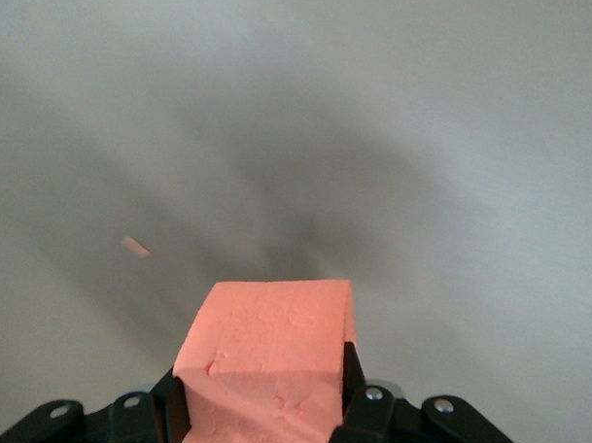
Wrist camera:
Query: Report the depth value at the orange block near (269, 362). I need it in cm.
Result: 12.7 cm
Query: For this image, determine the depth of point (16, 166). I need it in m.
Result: 0.355 m
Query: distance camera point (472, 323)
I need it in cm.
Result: 25.5 cm
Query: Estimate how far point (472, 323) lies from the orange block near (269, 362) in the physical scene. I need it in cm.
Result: 18.3 cm
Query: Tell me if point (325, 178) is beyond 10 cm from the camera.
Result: yes
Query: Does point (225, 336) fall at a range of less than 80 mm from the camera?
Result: no
